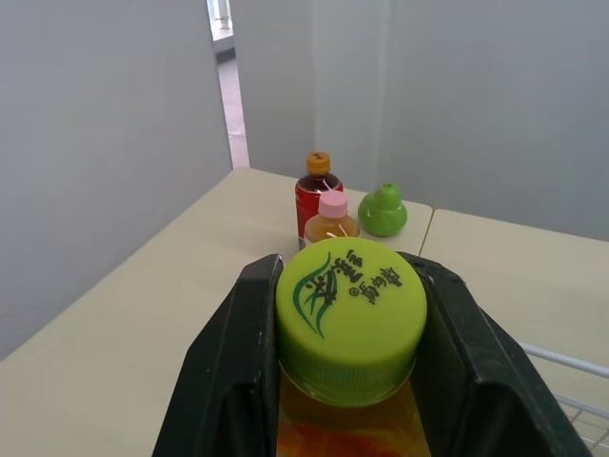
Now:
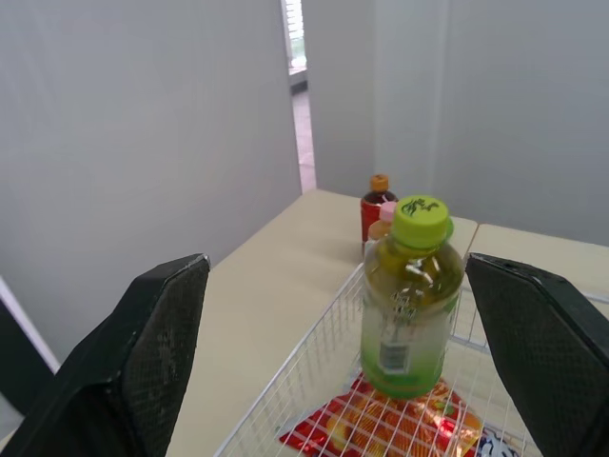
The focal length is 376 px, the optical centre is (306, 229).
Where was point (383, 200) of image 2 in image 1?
[324, 186]
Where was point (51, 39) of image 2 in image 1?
out of view
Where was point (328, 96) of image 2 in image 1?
[258, 54]
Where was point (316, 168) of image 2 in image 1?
[248, 145]
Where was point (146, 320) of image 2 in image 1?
on the gripper
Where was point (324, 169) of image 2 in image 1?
[257, 144]
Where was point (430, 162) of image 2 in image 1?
[378, 136]
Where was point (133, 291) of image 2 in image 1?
on the gripper
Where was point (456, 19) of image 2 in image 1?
out of view
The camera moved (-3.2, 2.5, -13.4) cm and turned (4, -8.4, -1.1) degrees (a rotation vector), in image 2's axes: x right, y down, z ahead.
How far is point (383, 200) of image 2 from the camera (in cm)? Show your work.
In image 1: (324, 186)
Lens distortion: small
Without the rotation = (324, 186) rotated by (-4, 8.4, 1.1) degrees = (380, 213)
Shift in y = 213 - 200 = 13 px
Pixels from centre = 213 - 229 = -16 px
Depth = (focal length · move down - pixels from centre · move ahead) / shift = (376 · 2.5 - (-16) · (-13.4)) / 13 = (940 - 214.4) / 13 = 725.6 / 13 = 55.8 cm
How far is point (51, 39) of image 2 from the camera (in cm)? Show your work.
In image 1: out of view, so can't triangulate
Depth by eye ≈ 51.2 cm
